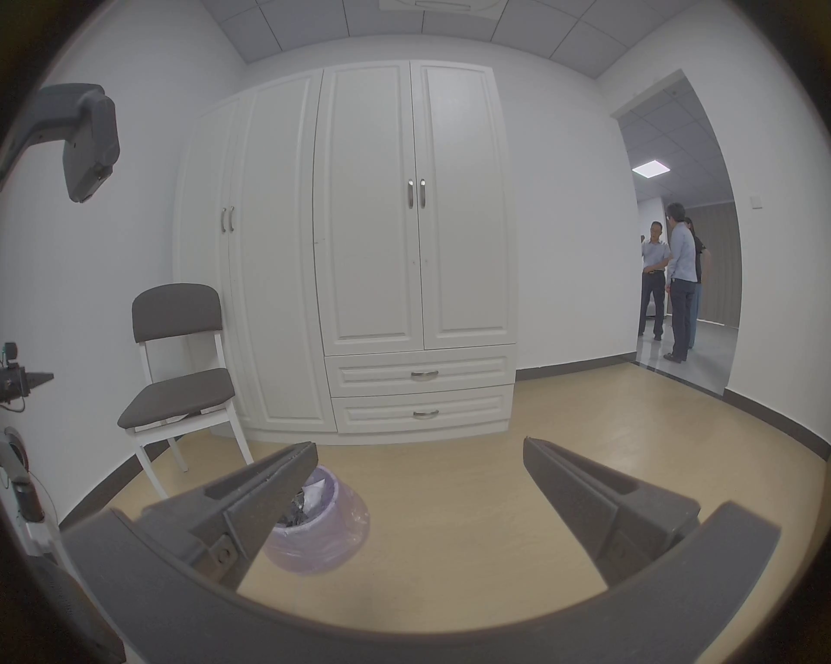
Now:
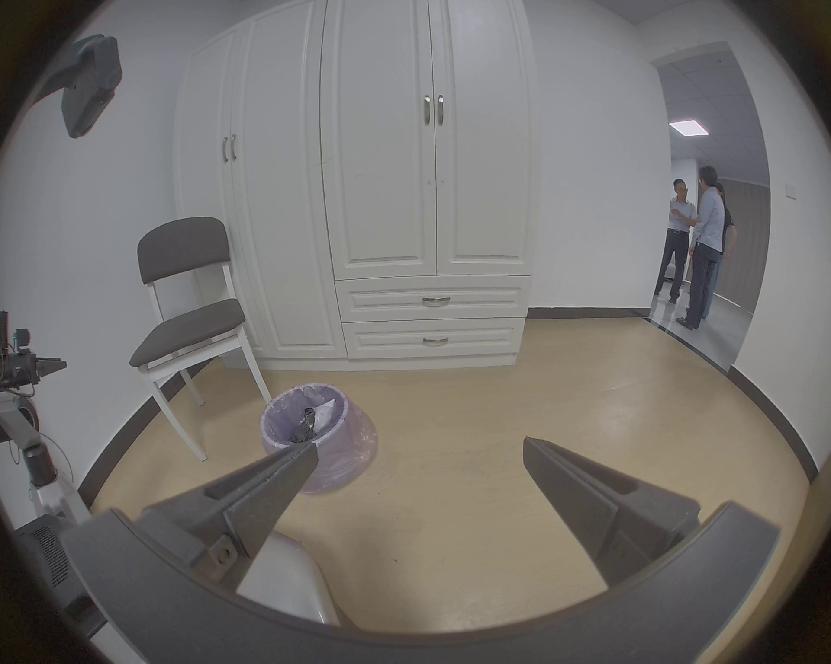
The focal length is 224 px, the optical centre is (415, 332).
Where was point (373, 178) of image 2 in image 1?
[362, 259]
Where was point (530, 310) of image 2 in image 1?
[518, 372]
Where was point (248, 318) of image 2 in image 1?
[237, 389]
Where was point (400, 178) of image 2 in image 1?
[387, 259]
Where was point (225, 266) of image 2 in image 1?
[217, 335]
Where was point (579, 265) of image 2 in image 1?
[561, 323]
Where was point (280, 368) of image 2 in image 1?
[268, 440]
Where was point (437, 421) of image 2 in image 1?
[432, 496]
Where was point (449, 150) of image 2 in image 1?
[431, 231]
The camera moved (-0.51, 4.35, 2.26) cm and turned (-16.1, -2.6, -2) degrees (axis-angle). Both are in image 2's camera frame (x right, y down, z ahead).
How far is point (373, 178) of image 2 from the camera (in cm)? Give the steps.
Match in image 1: (362, 259)
Lens distortion: too large to triangulate
Depth by eye ~ 67.2 cm
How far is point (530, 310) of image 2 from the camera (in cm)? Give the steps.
Match in image 1: (518, 372)
Lens distortion: too large to triangulate
Depth by eye ~ 149.8 cm
